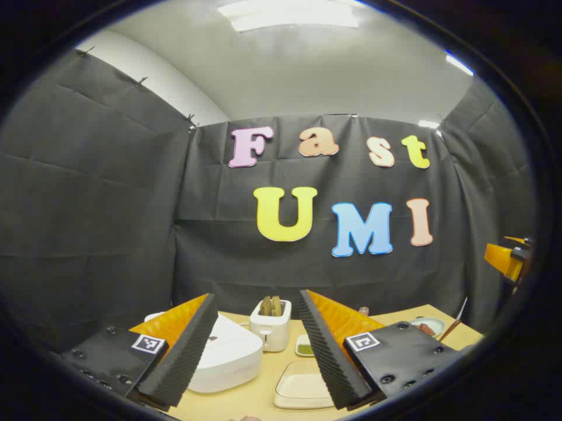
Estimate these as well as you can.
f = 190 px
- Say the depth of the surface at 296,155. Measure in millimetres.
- 1115 mm
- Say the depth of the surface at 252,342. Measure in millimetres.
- 275 mm
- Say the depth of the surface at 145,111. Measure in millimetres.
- 777 mm
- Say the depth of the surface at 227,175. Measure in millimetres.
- 1128 mm
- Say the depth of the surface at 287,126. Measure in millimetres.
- 1196 mm
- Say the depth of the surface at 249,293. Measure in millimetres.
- 926 mm
